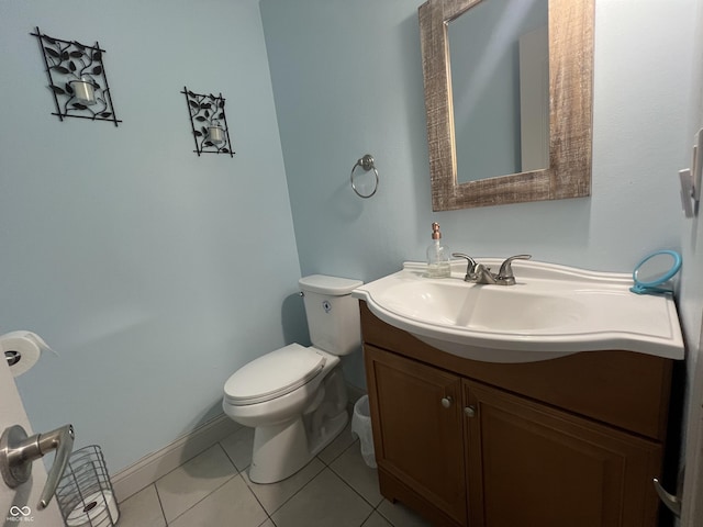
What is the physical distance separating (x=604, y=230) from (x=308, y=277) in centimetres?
131

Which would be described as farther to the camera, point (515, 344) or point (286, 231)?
point (286, 231)

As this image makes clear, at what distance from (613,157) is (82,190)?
1.78 m

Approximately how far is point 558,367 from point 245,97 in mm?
1796

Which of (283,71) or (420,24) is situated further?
(283,71)

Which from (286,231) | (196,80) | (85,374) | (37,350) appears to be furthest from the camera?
(286,231)

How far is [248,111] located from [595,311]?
1738mm

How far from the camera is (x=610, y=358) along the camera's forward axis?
0.55 m

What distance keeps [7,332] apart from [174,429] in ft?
2.59

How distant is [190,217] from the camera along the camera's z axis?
57.2 inches

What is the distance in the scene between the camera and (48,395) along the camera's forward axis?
3.76 ft

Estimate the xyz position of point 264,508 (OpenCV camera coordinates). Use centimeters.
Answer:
(-35, 99, 120)

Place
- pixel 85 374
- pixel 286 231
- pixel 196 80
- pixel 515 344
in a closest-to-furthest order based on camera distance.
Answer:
1. pixel 515 344
2. pixel 85 374
3. pixel 196 80
4. pixel 286 231

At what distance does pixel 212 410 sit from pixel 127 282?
793 mm

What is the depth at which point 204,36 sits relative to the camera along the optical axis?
57.1 inches

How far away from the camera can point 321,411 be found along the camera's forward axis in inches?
61.6

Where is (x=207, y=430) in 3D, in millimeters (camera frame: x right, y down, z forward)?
(-756, 877, 1557)

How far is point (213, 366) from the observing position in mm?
1577

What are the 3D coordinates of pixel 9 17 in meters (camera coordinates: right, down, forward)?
(-1.17, -0.84, 1.01)

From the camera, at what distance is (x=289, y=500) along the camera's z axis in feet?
4.01

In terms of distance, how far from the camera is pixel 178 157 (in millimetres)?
1402

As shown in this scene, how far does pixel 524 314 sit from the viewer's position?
85 centimetres

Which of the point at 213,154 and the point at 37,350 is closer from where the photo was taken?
the point at 37,350
